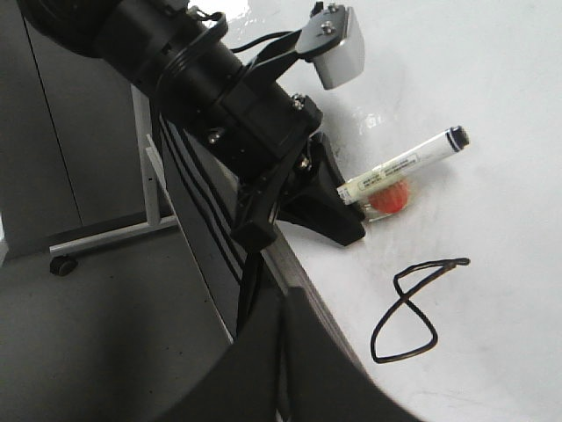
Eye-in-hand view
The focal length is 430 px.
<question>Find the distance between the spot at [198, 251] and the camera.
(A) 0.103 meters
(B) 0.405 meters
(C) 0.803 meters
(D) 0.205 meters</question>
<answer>(C) 0.803 meters</answer>
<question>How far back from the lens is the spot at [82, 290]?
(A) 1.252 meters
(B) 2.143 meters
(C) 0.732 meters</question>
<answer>(A) 1.252 meters</answer>
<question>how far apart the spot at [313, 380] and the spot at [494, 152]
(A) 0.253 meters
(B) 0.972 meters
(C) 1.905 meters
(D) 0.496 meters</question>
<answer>(A) 0.253 meters</answer>
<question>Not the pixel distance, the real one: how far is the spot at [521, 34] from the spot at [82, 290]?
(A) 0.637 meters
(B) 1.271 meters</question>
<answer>(B) 1.271 meters</answer>
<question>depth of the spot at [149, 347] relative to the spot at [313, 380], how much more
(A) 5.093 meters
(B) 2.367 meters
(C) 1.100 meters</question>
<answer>(C) 1.100 meters</answer>
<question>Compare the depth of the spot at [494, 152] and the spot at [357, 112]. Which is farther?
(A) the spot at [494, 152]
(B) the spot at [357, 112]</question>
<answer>(B) the spot at [357, 112]</answer>
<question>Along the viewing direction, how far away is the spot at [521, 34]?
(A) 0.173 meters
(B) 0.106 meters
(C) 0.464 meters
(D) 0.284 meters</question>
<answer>(D) 0.284 meters</answer>
